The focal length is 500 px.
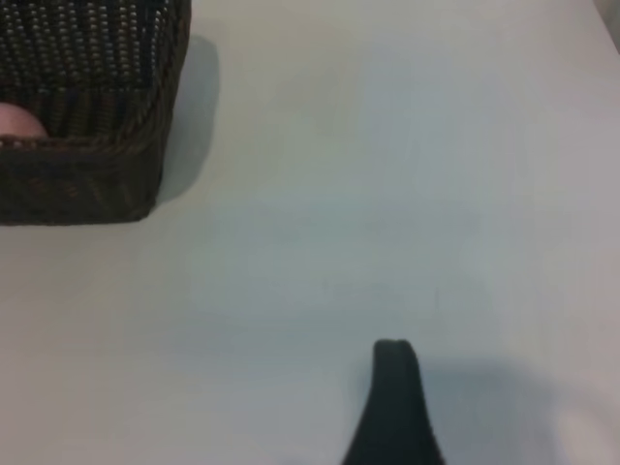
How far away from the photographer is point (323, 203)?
419mm

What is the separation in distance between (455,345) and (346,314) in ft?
0.26

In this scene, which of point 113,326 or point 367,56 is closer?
point 113,326

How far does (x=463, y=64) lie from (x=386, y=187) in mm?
179

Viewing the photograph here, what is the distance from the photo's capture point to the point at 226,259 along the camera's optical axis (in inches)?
15.69

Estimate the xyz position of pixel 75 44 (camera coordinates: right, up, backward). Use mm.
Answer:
(-211, 157, -444)

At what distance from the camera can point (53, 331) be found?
0.37 m

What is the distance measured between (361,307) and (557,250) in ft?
0.53

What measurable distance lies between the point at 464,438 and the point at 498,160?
23.8cm

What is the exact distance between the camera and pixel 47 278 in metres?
0.40

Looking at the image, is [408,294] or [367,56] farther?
[367,56]

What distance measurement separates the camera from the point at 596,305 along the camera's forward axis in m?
0.36

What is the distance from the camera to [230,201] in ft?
1.40

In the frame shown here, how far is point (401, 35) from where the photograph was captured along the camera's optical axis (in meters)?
0.54

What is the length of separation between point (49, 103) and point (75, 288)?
188 mm

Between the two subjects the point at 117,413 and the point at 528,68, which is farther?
the point at 528,68

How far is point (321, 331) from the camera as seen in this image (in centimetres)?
35.7

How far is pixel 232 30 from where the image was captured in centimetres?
54.8

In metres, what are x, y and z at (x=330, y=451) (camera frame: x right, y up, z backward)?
(0.011, -0.142, -0.308)

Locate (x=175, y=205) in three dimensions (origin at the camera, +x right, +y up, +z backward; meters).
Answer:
(-0.118, 0.014, -0.427)

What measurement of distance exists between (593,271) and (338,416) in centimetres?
22.1
